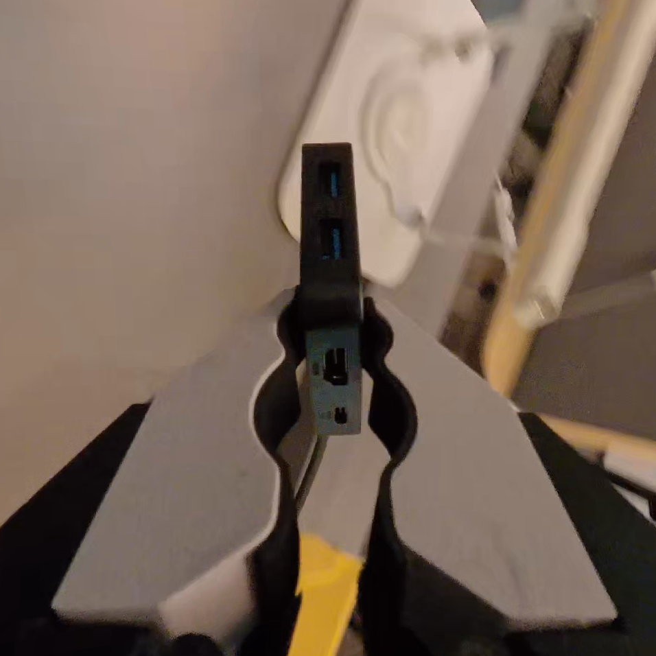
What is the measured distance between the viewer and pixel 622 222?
12.04 inches

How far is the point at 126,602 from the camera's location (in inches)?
2.48

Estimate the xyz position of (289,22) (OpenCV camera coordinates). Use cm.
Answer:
(-2.2, -18.1, 34.2)

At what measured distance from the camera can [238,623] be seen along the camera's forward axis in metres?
0.07

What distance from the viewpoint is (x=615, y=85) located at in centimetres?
27.7

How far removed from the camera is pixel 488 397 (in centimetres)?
9.7

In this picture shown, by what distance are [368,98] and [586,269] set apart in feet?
0.64

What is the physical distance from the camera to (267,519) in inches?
2.88

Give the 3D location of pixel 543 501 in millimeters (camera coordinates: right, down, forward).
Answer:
(31, 25, 76)

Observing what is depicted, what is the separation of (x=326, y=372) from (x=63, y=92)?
0.725ft

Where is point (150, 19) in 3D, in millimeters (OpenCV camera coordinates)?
(-88, -152, 286)

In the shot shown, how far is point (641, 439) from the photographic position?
1.092 feet

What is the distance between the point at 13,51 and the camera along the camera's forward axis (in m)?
0.25

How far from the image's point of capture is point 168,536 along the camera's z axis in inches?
2.80
